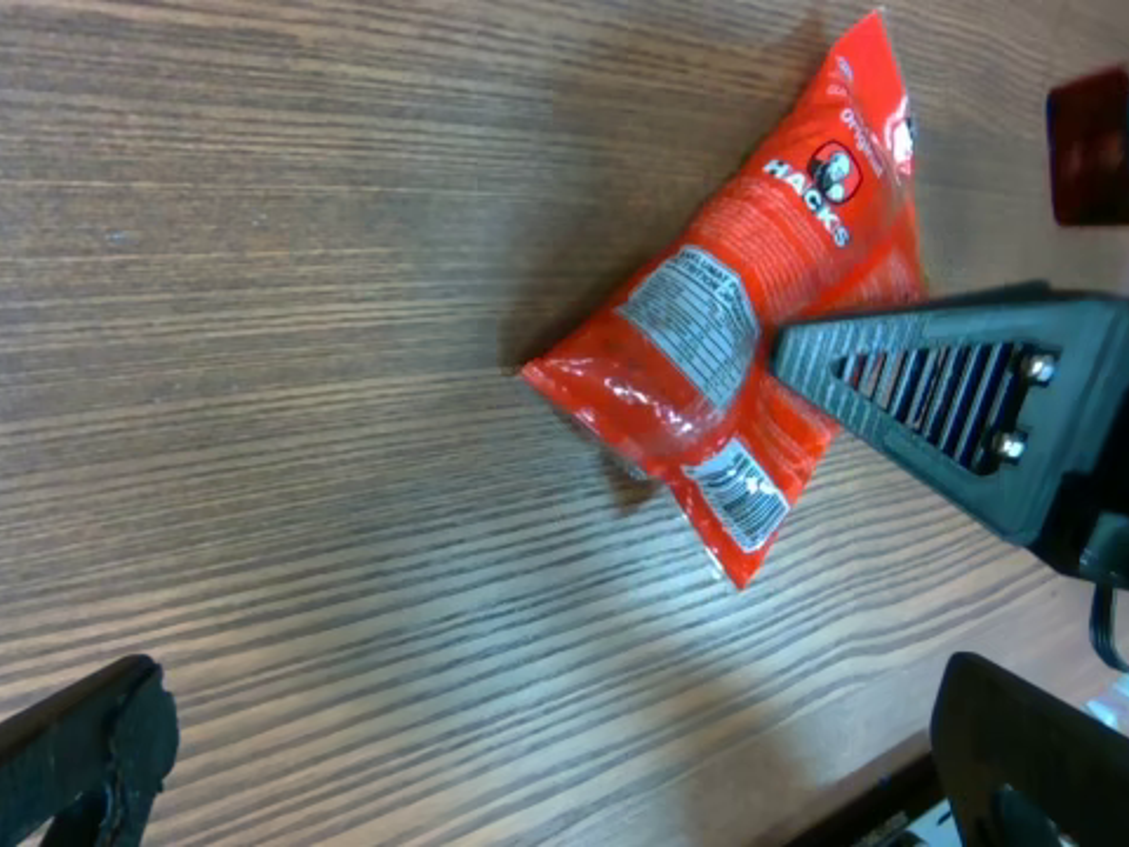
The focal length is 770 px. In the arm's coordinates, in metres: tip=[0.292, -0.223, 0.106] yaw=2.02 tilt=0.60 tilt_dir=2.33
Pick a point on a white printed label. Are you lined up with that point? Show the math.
White printed label: pixel (690, 314)
Spot straight below the gripper: (292, 445)
Offset right in the picture ≈ 0.106 m
Offset up in the picture ≈ 0.029 m
Picture right, in the arm's axes = (cos(yaw), sin(yaw)) = (cos(2.02), sin(2.02)) = (-0.434, 0.901)
Picture up, in the arm's axes = (-sin(yaw), cos(yaw)) = (-0.901, -0.434)
Move = offset right * picture right + offset up * picture up = 0.106 * (-0.434, 0.901) + 0.029 * (-0.901, -0.434) = (-0.072, 0.083) m
Goal = tip + move = (0.292, -0.223) + (-0.072, 0.083) = (0.220, -0.140) m
Length of the move = sqrt((-0.072)^2 + 0.083^2) = 0.110 m
Lined up (within 0.02 m)? 0.110 >= 0.02, so no
